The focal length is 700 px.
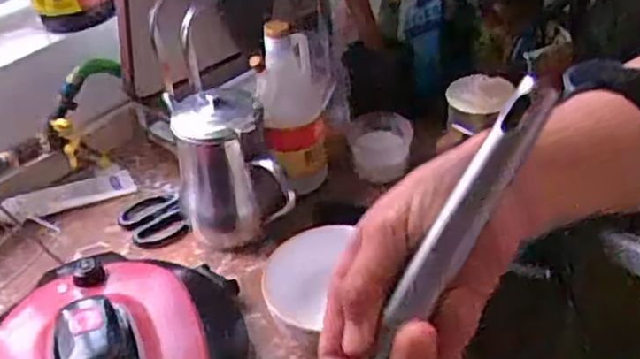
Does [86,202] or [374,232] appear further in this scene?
[86,202]

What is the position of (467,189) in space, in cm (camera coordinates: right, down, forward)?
(6.2, 0.4, 29.1)

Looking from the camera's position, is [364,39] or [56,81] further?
[364,39]

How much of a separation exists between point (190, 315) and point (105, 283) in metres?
0.09

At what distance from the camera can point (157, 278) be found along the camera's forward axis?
2.292 feet

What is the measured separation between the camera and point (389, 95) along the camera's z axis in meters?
1.01

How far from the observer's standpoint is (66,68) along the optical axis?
0.90 meters

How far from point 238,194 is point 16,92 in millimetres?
323

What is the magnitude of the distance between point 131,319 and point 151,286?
5.2 cm

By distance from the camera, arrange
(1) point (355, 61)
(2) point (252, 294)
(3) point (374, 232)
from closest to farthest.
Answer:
(3) point (374, 232), (2) point (252, 294), (1) point (355, 61)

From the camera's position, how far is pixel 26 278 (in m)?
0.77

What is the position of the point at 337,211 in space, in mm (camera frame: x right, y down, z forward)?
(21, 38, 824)

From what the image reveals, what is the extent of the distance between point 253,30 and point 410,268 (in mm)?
749

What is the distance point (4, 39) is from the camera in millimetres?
877

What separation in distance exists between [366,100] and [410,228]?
2.337 ft

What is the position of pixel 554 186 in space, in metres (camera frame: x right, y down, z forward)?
(0.118, 0.003, 0.352)

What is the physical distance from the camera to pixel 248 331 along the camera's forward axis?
71.1cm

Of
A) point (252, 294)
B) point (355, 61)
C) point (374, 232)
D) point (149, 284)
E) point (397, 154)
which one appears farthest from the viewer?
point (355, 61)

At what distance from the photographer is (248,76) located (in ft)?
3.51

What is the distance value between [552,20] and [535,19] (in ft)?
0.09

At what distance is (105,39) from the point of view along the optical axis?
0.91 meters

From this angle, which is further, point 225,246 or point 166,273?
point 225,246

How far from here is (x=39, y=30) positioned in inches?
34.71
